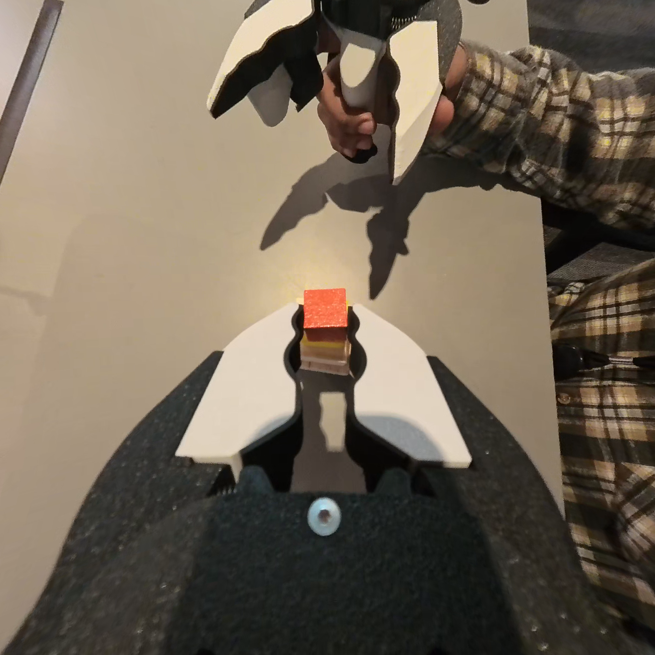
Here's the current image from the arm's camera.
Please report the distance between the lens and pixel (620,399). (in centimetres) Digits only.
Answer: 25.7
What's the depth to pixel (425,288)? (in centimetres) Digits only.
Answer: 27.6
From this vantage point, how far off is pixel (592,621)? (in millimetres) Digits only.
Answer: 42
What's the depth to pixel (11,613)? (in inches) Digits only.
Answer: 8.6
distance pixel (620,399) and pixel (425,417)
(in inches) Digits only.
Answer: 12.3
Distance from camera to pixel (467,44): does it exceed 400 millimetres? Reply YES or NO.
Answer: NO.
